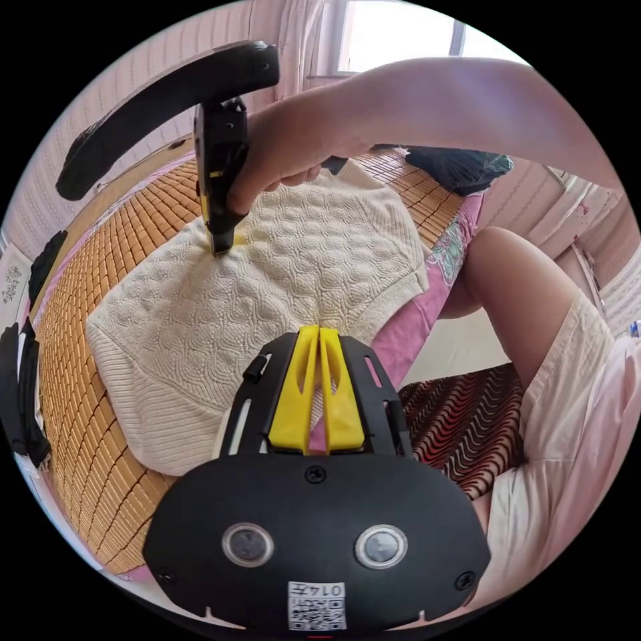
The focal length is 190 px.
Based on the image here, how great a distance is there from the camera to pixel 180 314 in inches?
6.51

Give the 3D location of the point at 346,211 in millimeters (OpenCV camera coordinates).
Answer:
(32, -162, 234)

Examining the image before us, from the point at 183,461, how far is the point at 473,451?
347mm

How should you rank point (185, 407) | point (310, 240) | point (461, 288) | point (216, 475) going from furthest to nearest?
point (461, 288)
point (310, 240)
point (185, 407)
point (216, 475)

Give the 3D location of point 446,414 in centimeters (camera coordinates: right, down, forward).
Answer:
(23.8, 16.8, 29.5)

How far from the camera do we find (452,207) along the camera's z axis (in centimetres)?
31.8

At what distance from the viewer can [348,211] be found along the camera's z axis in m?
0.23

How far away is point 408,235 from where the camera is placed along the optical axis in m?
0.23

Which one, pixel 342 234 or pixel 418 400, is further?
pixel 418 400

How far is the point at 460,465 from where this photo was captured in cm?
18.1

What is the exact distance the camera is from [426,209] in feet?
0.96

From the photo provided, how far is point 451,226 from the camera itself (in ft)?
0.95

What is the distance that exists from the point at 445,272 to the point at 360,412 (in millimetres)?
278

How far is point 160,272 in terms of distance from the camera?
0.18 metres

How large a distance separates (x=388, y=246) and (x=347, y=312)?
0.11 m

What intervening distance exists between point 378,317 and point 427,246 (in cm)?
17.1

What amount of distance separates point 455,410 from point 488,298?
221 mm

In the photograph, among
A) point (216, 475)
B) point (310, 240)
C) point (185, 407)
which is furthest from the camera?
point (310, 240)

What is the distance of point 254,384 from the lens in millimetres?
79

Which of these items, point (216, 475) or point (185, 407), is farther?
point (185, 407)

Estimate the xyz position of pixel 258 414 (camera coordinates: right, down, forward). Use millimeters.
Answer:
(-26, 34, 67)

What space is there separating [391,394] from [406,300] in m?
0.14

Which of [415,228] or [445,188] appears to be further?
[445,188]
